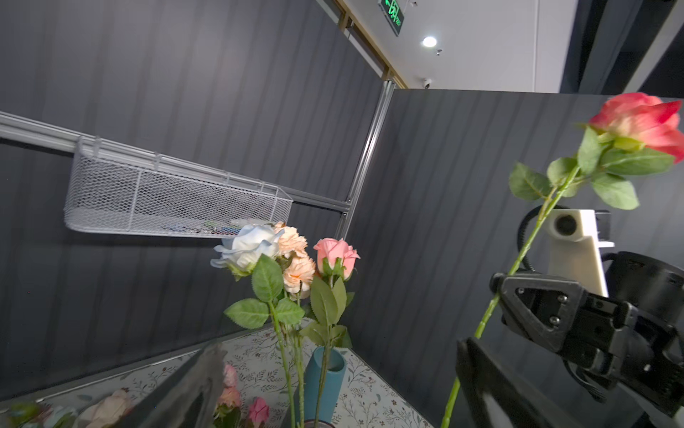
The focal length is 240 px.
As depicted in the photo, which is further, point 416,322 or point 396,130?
point 396,130

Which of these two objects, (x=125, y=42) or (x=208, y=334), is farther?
(x=208, y=334)

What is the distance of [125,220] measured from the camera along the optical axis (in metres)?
0.417

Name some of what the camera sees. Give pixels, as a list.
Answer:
- rose (644, 122)

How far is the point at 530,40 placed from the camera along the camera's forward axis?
194.6cm

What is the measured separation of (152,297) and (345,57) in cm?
81.2

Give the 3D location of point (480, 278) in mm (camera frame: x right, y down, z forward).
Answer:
(407, 177, 705)

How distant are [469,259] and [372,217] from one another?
1.196 ft

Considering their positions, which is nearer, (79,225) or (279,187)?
(79,225)

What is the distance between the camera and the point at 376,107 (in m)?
0.942

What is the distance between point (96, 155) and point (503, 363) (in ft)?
1.903

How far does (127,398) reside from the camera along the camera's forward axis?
484 mm

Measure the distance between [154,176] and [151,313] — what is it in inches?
12.90

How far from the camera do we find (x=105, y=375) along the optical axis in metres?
0.517

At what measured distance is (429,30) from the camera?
7.128ft

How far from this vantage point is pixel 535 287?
0.221 metres

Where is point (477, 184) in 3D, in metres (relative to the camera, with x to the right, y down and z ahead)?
(0.413, -0.082, 0.732)

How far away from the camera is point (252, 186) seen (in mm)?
642
